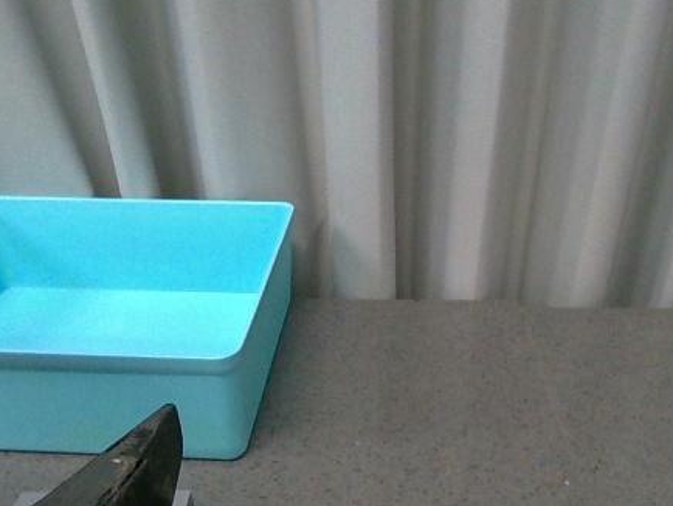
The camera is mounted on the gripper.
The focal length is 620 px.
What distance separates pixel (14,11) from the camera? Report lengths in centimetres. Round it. 54 centimetres
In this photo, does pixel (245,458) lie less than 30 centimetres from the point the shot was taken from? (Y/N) N
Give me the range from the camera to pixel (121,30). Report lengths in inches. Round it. 22 inches
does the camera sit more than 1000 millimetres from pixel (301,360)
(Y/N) N
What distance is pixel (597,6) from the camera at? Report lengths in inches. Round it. 20 inches
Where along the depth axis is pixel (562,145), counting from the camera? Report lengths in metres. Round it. 0.58 metres
